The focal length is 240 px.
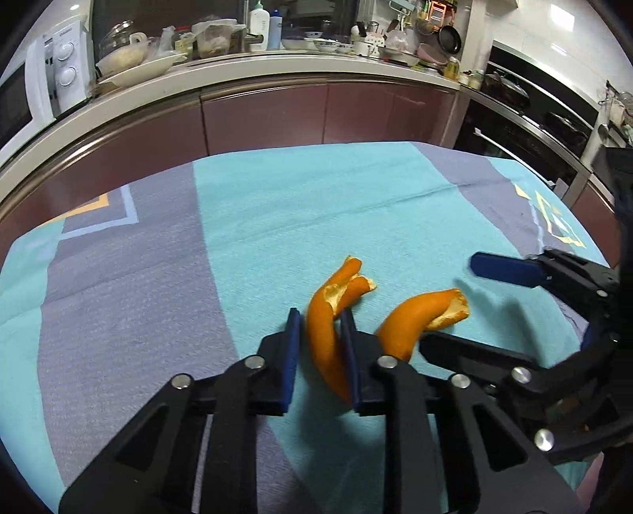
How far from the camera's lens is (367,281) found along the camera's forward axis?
0.138 meters

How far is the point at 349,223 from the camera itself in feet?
0.616

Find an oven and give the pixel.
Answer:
[524,134]

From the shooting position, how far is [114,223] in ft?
0.536

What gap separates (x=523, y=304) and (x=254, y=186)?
10.28 inches

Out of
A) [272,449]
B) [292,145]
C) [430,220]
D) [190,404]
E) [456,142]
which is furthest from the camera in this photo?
[456,142]

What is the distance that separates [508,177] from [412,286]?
1.151 ft

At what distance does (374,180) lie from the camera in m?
0.231

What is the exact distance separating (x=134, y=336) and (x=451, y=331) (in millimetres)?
200

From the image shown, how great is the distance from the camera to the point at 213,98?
0.384 m

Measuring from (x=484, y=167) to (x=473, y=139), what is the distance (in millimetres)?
1206

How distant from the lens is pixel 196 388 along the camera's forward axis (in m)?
0.067

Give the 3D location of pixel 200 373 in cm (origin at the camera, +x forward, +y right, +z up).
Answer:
(10.7, -6.3, -6.2)

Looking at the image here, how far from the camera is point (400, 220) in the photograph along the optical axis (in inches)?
7.81

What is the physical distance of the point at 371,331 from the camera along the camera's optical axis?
0.134 m

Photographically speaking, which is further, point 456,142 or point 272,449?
point 456,142

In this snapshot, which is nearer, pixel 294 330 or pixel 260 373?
pixel 260 373

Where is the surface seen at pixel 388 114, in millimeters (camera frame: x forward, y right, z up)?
(803, 263, 542)
